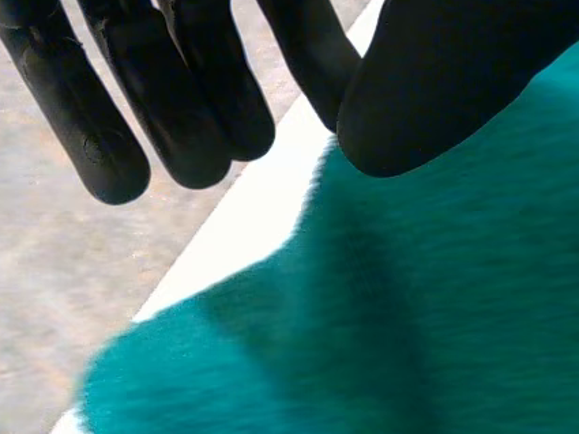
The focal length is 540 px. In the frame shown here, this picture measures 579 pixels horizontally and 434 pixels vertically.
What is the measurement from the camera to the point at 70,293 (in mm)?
474

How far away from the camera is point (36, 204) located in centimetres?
45.7

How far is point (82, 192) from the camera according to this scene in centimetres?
46.9

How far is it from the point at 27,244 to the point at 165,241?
120mm

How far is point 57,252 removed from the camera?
1.531ft

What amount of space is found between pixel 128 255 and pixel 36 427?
17.5cm

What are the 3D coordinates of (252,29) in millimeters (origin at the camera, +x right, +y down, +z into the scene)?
(-36, -182, 508)

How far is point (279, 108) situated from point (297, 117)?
0.151 feet

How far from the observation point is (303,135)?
434mm

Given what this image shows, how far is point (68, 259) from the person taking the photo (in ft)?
1.544

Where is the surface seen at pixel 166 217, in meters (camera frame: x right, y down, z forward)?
(-0.115, 0.000, 0.497)

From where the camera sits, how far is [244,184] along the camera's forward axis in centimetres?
48.1

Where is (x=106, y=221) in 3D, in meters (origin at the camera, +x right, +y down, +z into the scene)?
(-0.166, 0.004, 0.478)

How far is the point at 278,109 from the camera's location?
0.524 m

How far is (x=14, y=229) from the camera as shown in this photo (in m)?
0.452

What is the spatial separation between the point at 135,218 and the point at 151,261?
0.044 metres
